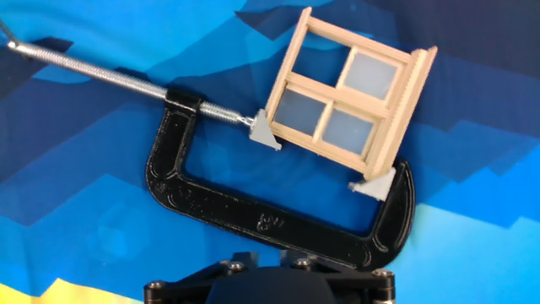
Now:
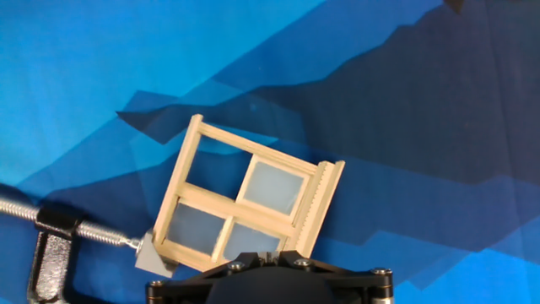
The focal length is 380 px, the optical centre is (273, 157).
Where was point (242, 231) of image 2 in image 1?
[340, 117]
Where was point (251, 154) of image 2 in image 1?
[349, 47]
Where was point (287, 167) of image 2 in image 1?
[383, 58]
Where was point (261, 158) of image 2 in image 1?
[360, 49]
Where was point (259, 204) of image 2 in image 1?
[357, 90]
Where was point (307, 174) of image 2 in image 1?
[401, 63]
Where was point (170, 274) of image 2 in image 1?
[279, 146]
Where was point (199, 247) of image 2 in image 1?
[301, 129]
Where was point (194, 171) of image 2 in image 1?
[299, 63]
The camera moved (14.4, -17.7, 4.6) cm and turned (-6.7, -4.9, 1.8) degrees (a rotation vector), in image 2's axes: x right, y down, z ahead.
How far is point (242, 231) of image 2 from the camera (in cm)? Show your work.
Match in image 1: (340, 117)
Lens distortion: small
With the camera's turn undone = (340, 117) rotated by (6.7, 4.9, -1.8) degrees = (374, 67)
Shift in y = 67 - 231 = -164 px
Pixels from centre = 67 - 157 = -90 px
Depth = (focal length * move down - pixels from centre * move ahead) / shift = (380 * (-17.7) - (-90) * 4.6) / (-164) = (-6726 - (-414)) / (-164) = -6312 / (-164) = 38.5 cm
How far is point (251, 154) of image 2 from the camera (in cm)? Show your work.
Match in image 1: (349, 47)
Lens distortion: small
With the camera's turn undone = (349, 47) rotated by (6.7, 4.9, -1.8) degrees = (383, -9)
Shift in y = -9 - 154 = -163 px
Pixels from centre = -9 - 157 = -166 px
Depth = (focal length * move down - pixels from centre * move ahead) / shift = (380 * (-17.7) - (-166) * 4.6) / (-163) = (-6726 - (-763.6)) / (-163) = -5962.4 / (-163) = 36.6 cm
